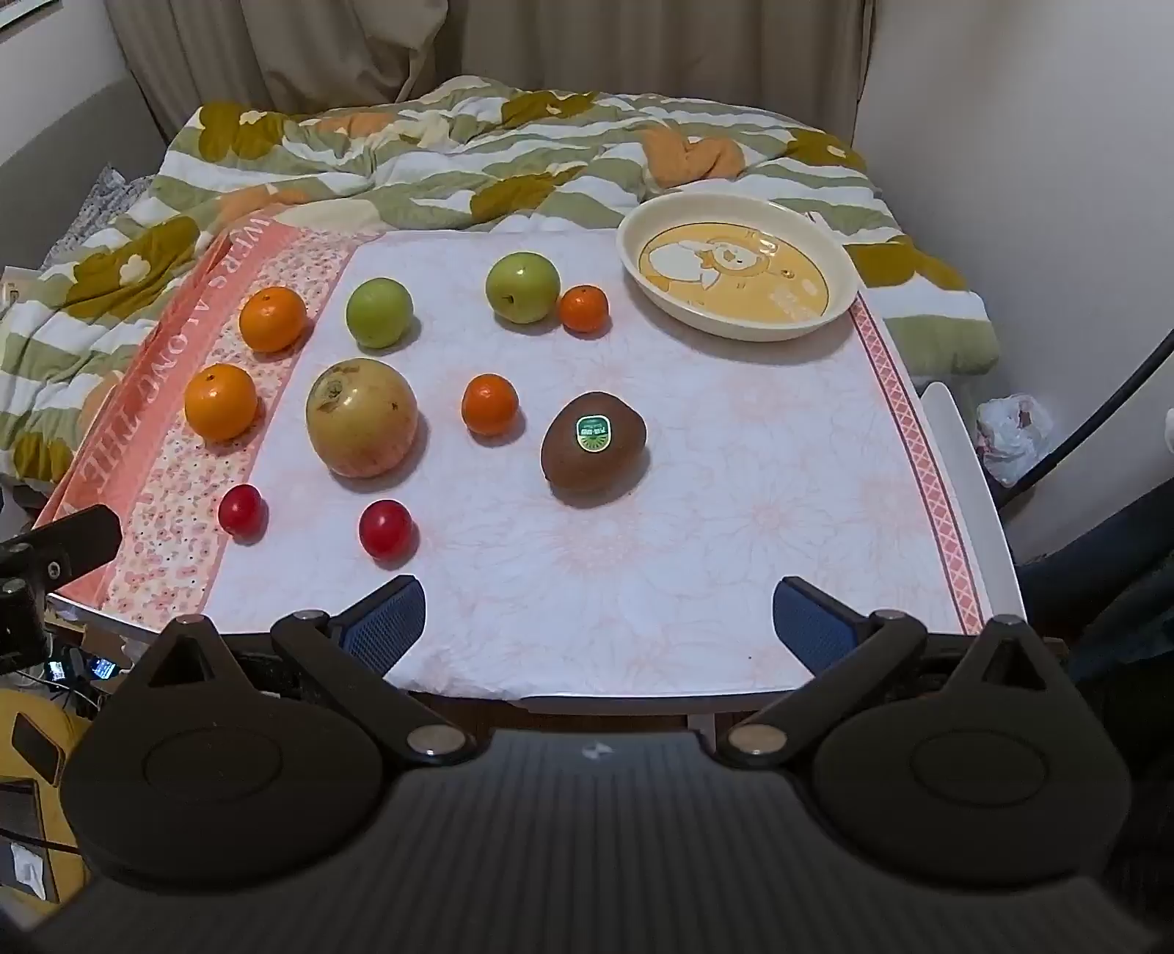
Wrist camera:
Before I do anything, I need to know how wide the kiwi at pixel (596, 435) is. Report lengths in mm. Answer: 62
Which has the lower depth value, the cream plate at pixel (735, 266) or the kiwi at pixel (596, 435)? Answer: kiwi
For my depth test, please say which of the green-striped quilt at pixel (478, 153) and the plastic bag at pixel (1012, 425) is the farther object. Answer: green-striped quilt
